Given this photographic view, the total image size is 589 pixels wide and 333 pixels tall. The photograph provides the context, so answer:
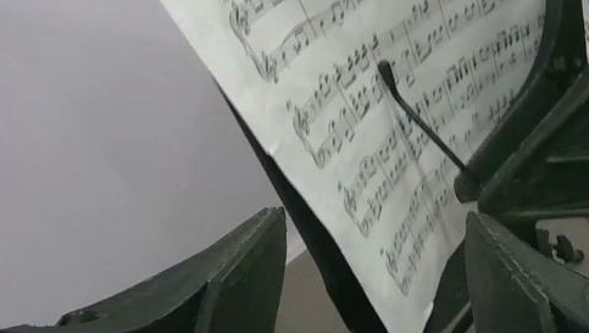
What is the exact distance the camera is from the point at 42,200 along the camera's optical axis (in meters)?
0.73

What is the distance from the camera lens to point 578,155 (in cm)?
19.5

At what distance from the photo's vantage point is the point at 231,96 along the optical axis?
0.18m

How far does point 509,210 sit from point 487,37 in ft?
0.36

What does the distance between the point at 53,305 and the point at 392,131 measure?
0.70 m

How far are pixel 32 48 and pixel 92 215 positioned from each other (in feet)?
0.77

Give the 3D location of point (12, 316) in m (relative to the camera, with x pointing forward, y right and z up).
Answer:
(0.773, -0.369, -0.200)

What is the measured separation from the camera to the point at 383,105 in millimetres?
243

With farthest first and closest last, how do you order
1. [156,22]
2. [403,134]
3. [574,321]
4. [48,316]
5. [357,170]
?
[48,316]
[156,22]
[403,134]
[357,170]
[574,321]

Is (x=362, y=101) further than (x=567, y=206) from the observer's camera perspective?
Yes

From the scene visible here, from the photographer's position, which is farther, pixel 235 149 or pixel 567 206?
pixel 235 149

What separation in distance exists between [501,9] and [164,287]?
0.24 m

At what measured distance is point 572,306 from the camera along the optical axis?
0.07 metres

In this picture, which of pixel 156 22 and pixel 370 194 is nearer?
pixel 370 194

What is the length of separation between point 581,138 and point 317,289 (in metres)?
0.73

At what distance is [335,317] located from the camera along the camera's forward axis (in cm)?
82.6

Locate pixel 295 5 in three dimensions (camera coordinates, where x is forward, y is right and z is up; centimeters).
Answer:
(20.7, 0.1, 6.3)

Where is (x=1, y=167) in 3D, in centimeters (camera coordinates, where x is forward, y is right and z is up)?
(69.5, -34.5, -0.1)

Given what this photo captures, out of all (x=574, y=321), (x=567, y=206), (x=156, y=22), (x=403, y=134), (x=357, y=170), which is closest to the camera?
(x=574, y=321)

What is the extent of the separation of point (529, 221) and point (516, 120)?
6.3 cm

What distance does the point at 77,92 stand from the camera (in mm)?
704

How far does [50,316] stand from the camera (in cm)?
80.1

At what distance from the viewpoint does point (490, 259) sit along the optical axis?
0.338 ft
